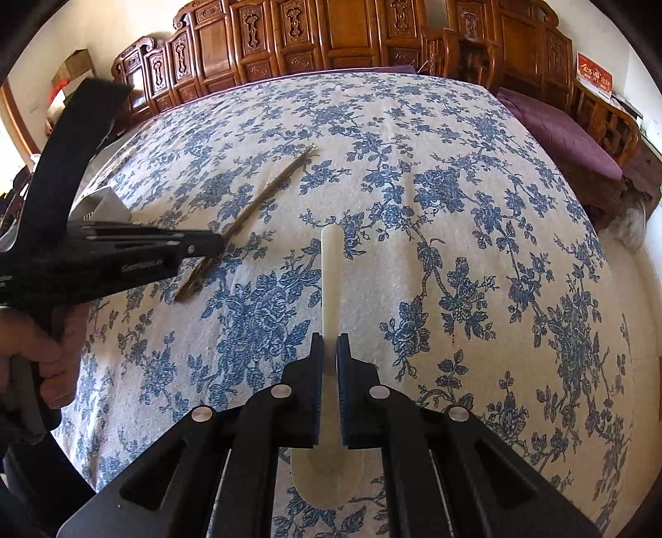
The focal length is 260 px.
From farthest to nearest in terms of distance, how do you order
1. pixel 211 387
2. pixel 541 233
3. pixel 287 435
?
pixel 541 233 → pixel 211 387 → pixel 287 435

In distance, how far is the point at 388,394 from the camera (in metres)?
0.077

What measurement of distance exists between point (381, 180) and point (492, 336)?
0.525 feet

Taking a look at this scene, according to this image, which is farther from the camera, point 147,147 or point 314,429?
point 147,147

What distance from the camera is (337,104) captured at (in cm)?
33.2

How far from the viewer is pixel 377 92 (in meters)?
0.352

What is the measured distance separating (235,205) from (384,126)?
0.673 feet

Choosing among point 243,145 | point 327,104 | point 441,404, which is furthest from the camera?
point 327,104

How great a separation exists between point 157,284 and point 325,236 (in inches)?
6.15

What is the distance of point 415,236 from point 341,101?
30.7 centimetres

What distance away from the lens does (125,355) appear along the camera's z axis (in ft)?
0.508

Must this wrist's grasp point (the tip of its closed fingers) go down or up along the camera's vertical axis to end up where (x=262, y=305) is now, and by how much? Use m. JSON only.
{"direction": "up", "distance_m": 0.019}

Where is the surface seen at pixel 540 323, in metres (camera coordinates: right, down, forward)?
(0.145, 0.030, 0.128)

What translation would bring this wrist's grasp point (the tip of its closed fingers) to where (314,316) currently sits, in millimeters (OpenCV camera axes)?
(-10, -14, 27)

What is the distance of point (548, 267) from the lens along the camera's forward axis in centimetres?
14.8

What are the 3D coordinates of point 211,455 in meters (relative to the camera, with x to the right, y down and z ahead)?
(-0.034, 0.050, 0.054)

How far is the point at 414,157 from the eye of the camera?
23.2 centimetres

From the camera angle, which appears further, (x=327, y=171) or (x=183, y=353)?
(x=327, y=171)

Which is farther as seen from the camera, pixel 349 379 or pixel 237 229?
pixel 237 229

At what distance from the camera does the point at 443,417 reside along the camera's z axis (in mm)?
64

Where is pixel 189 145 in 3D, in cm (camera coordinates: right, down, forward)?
(-23.5, -22.5, 33.9)

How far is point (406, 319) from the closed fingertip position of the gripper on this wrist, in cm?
4.9

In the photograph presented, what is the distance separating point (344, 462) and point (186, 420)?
71mm

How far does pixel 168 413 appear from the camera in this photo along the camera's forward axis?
12.9 centimetres

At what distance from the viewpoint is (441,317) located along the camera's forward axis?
144 mm

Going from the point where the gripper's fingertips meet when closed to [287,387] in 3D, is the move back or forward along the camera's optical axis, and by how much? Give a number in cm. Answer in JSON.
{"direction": "back", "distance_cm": 5.0}

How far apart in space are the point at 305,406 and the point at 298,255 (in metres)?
0.123
